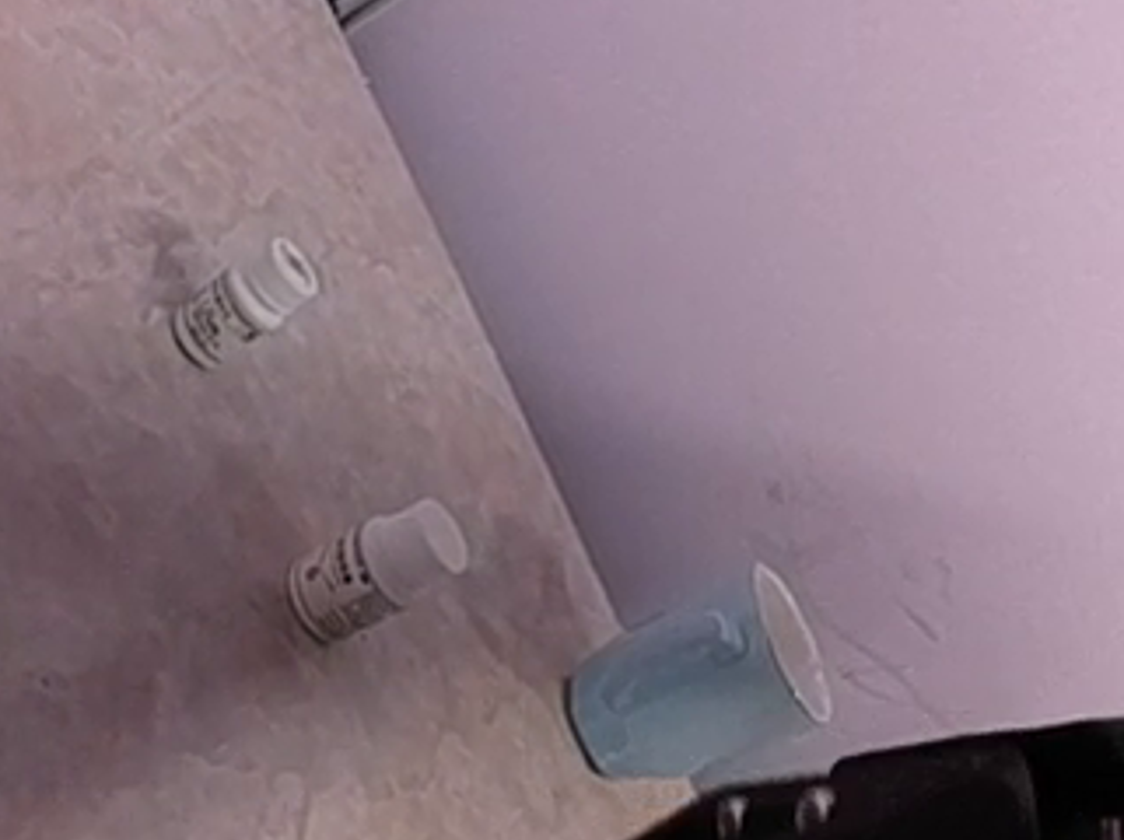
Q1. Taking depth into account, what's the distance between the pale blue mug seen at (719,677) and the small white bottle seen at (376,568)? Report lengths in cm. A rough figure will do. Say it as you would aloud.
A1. nineteen centimetres

